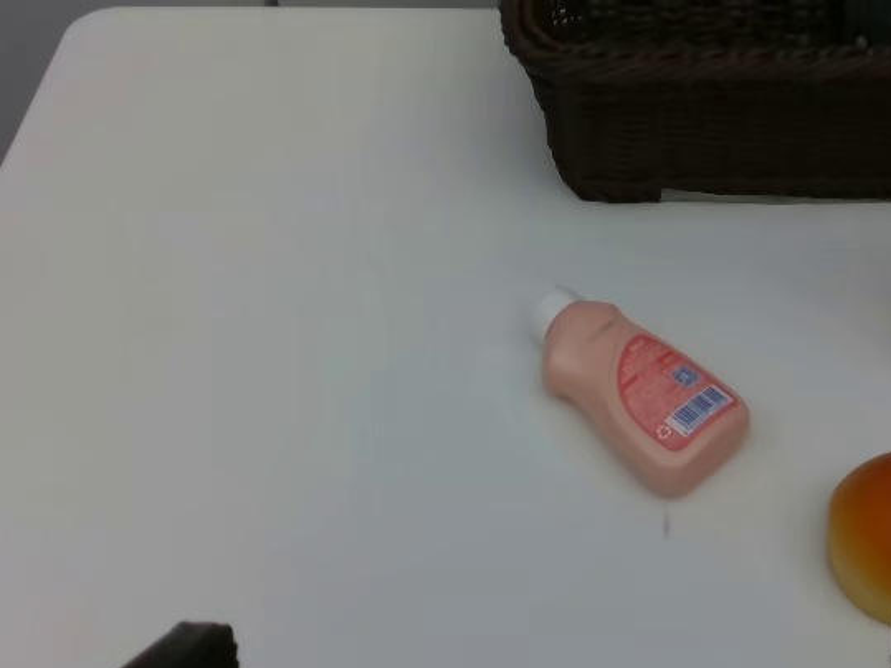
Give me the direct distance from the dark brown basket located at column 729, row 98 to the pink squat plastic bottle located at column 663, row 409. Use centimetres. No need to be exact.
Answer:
Best guess: 16 cm.
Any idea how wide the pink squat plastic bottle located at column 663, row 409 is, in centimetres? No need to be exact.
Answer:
5 cm or so.
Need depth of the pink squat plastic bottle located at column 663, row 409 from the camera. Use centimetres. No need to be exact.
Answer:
Looks like 41 cm.
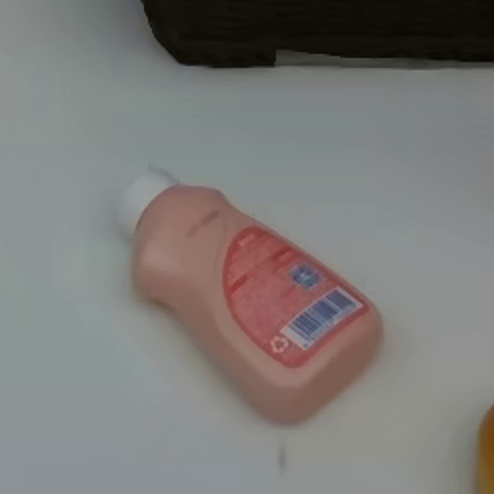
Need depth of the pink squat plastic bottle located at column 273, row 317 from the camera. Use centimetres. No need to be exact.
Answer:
Looks like 41 cm.
